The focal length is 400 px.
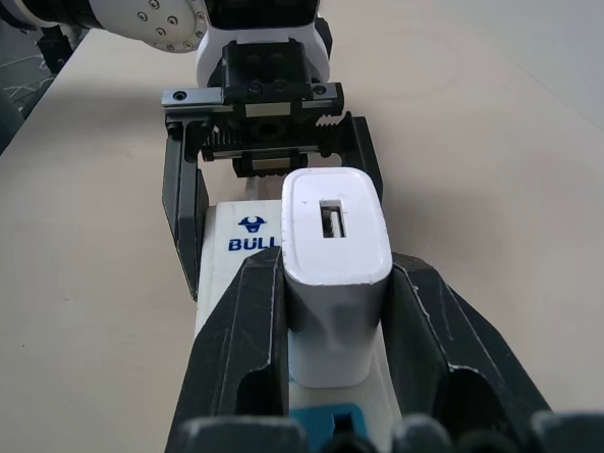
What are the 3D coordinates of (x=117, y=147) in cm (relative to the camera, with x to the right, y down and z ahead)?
(-11.8, -5.1, 25.4)

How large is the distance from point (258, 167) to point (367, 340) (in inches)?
4.67

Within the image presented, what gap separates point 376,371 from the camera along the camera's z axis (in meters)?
0.110

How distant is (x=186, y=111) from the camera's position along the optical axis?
0.166 m

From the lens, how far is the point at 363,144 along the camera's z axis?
166 millimetres

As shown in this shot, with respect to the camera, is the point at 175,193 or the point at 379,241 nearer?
the point at 379,241

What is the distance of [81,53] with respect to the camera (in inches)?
14.19

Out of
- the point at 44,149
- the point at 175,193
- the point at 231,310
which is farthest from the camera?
the point at 44,149

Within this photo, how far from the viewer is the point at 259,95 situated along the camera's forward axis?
6.29 inches

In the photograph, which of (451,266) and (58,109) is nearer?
(451,266)

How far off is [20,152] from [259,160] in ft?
0.552

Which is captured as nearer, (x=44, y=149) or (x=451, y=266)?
(x=451, y=266)

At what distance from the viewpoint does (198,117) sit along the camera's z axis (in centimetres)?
16.8

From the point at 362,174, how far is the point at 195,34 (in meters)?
0.183

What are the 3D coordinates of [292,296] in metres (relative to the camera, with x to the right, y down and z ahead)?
(-0.002, 0.015, 0.085)

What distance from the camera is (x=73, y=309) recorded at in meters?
0.165

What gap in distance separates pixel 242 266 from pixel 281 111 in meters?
0.101

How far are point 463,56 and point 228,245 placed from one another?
320 mm

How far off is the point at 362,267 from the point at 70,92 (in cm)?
31.9

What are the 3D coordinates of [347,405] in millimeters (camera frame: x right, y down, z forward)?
(12, 48, 108)

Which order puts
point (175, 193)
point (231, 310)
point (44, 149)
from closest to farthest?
point (231, 310) < point (175, 193) < point (44, 149)

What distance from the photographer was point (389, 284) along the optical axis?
0.088 m

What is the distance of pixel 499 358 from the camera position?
0.206 feet
